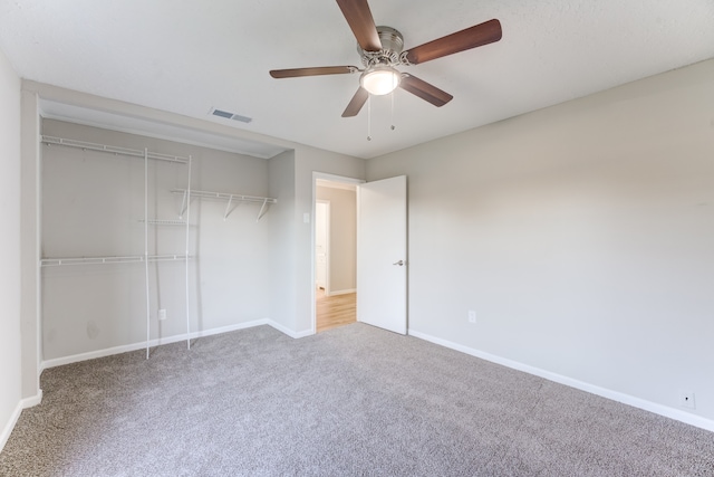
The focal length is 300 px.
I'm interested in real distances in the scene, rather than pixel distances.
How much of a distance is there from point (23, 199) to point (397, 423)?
311 centimetres

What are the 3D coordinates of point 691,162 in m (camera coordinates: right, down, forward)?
(2.28, -0.52, 2.05)

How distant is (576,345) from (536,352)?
343 millimetres

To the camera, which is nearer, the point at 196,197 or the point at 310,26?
the point at 310,26

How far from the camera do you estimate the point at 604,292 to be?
240 cm

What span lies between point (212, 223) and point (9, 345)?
7.03 feet

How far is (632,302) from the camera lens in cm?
228

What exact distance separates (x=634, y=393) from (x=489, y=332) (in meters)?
1.13

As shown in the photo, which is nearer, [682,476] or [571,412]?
[682,476]

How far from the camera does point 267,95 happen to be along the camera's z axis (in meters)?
2.48

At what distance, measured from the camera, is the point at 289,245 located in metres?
3.87

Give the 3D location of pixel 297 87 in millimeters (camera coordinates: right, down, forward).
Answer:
(-464, -1172, 2340)

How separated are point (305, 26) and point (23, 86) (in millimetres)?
2254

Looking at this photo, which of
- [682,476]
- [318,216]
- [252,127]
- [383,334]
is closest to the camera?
[682,476]

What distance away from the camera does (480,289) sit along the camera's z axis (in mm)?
3182

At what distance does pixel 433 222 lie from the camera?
362 cm

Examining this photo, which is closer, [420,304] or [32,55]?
[32,55]

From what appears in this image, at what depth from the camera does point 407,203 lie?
3914mm

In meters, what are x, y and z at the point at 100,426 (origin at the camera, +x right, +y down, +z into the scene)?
(-1.71, 1.25, 2.00)

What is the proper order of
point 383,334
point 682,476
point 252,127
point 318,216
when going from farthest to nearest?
point 318,216 → point 383,334 → point 252,127 → point 682,476

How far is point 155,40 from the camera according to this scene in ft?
5.89

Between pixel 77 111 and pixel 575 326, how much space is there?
480 cm

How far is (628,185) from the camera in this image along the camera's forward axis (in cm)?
229
